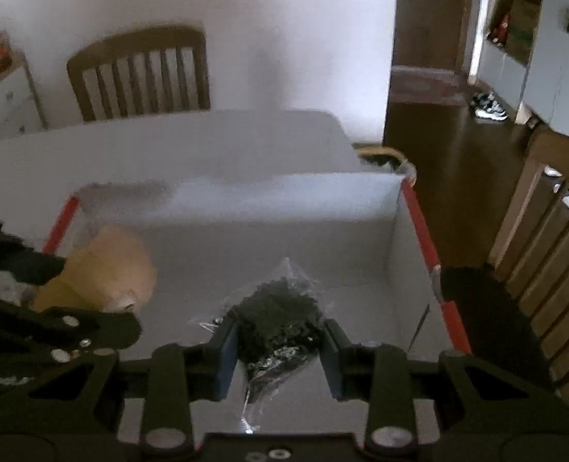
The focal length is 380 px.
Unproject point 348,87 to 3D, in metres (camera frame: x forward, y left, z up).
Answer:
(1.232, -0.218, 0.485)

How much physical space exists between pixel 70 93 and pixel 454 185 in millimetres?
1663

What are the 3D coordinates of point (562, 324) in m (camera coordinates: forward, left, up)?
(0.564, -0.516, -0.170)

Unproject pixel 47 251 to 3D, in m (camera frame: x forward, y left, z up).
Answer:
(0.245, 0.173, -0.014)

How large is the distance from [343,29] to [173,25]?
532 mm

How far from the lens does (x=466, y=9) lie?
2289 millimetres

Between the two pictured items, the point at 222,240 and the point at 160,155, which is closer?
the point at 222,240

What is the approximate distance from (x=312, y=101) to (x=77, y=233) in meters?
1.110

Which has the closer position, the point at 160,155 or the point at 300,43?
the point at 160,155

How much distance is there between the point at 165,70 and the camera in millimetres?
1114

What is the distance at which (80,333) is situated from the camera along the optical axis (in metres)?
0.137

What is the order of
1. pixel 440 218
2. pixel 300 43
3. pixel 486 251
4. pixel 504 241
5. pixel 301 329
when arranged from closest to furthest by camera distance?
pixel 301 329
pixel 504 241
pixel 300 43
pixel 486 251
pixel 440 218

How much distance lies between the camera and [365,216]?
31.3 centimetres

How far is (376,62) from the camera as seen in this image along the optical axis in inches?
45.90

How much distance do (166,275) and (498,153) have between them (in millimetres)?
2057

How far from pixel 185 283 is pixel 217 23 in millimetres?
999

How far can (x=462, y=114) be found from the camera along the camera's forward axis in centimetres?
221.2

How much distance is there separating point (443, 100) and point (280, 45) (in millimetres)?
1615

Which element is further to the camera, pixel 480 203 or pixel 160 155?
pixel 480 203

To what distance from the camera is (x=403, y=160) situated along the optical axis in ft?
4.110

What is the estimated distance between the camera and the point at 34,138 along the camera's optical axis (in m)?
0.601

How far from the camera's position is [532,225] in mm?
1461

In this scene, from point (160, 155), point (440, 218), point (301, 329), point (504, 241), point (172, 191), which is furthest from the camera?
point (440, 218)
